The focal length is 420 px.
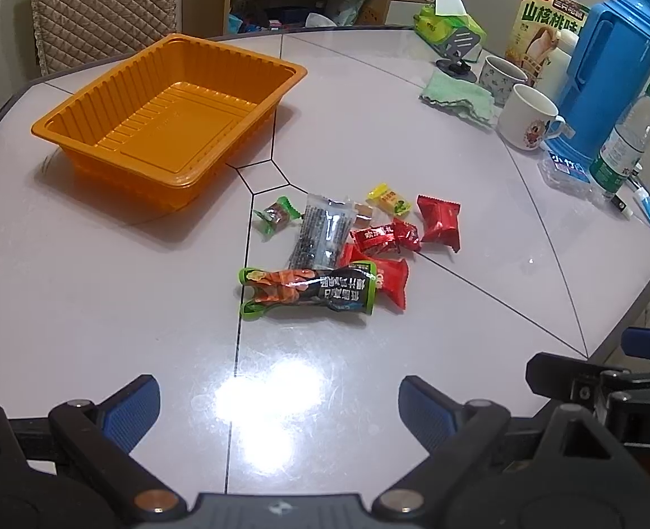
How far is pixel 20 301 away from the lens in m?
0.304

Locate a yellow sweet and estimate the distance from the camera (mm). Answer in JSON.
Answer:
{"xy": [389, 199], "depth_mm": 451}

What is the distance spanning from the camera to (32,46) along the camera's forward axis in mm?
1022

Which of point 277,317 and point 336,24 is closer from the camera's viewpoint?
point 277,317

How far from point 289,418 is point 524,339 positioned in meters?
0.255

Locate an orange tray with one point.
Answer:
[111,149]

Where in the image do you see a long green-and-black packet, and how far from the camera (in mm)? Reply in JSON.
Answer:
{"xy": [310, 289], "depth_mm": 339}

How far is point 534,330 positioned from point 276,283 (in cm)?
27.9

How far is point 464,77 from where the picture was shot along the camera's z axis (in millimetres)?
742

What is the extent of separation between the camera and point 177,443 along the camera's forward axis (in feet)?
0.898

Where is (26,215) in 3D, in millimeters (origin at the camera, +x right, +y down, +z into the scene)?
(-314, -55, 359)

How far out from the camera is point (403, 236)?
0.414 meters

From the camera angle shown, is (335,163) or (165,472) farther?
(335,163)

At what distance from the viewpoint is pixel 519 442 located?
0.086 meters

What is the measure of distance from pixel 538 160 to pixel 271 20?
3.401 ft

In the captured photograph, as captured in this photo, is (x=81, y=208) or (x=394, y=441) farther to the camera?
(x=81, y=208)

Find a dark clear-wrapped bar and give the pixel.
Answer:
(322, 230)

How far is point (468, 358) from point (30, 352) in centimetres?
39.2

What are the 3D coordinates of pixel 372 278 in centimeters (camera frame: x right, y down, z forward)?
(4.0, 1.1, 34.6)

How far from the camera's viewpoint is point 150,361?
0.306 metres

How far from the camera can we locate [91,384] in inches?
11.11

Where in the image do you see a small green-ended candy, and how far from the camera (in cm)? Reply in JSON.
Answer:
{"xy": [277, 213], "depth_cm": 40.2}

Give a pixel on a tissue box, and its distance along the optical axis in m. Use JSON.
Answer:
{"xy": [451, 28], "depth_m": 0.732}
